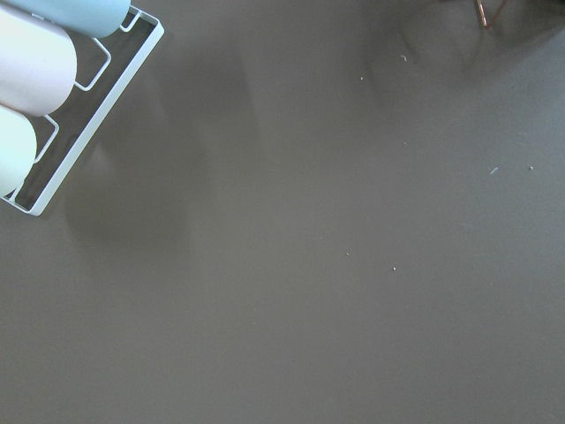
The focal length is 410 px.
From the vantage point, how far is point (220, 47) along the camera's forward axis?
0.42 m

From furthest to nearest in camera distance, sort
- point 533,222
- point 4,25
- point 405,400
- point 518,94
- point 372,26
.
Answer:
point 372,26
point 518,94
point 533,222
point 405,400
point 4,25

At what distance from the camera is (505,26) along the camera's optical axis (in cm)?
39.8

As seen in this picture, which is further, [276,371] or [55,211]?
[55,211]

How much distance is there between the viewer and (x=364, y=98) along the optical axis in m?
0.39

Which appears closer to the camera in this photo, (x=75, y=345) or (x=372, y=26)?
(x=75, y=345)

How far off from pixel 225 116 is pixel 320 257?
165 mm

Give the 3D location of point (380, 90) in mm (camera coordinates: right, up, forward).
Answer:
(94, 119, 394)

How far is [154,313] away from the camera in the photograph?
367 mm

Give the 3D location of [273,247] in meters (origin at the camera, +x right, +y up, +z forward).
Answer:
(-0.009, -0.030, 0.371)

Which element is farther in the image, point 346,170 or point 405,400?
point 346,170

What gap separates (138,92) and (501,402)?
43.2cm

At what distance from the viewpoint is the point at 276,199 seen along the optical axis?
380mm

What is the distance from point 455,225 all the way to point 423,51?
17.3 centimetres

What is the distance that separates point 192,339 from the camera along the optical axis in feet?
1.18

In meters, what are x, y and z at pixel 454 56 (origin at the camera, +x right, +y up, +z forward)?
(0.165, 0.153, 0.396)

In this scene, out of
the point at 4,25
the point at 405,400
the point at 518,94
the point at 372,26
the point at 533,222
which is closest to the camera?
the point at 4,25

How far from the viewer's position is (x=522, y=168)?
36.9 centimetres

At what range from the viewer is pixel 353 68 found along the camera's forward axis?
0.40 meters

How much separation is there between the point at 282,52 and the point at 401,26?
0.12 m

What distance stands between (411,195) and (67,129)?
0.34 metres

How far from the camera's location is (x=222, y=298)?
0.36m

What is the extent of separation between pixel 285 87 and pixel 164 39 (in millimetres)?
138
